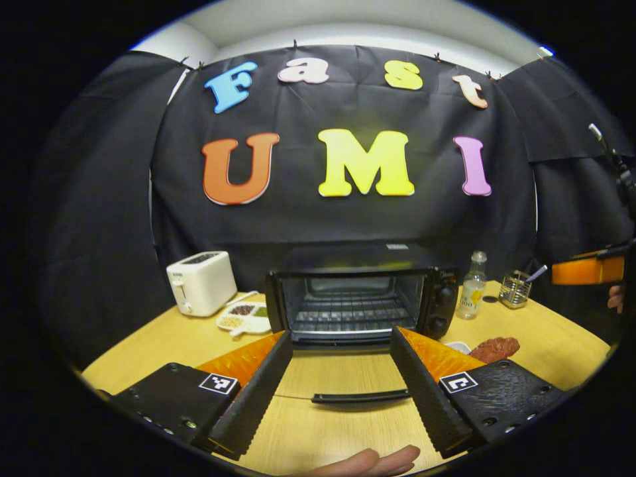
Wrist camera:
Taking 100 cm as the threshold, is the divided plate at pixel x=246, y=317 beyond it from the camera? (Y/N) N
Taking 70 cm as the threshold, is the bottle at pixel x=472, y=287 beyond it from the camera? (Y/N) N
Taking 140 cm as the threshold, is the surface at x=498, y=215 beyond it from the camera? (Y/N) N
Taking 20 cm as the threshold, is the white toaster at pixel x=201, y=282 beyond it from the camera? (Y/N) Y
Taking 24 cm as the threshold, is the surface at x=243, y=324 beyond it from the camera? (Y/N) Y
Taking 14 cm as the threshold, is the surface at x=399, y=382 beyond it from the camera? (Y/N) Y
